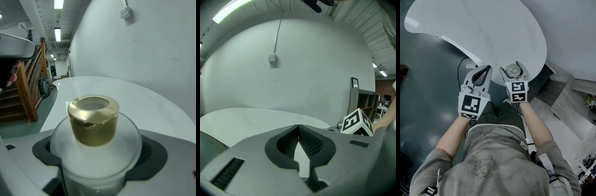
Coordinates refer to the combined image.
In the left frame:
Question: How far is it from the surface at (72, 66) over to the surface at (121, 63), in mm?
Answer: 3071 millimetres

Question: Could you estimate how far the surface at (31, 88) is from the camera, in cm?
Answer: 146.0 centimetres

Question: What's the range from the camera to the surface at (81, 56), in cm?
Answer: 164.3 centimetres

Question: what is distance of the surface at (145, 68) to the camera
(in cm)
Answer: 40.5 centimetres

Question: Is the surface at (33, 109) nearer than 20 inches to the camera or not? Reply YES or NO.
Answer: NO

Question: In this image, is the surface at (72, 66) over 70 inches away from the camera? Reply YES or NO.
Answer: YES

